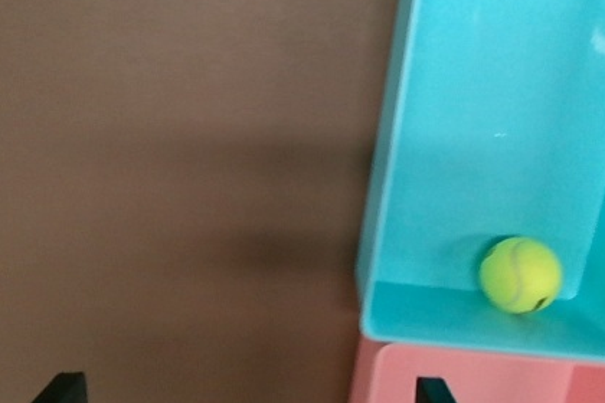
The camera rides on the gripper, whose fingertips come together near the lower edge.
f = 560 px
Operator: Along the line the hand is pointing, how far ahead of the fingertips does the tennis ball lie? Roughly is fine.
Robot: Around 12in to go.
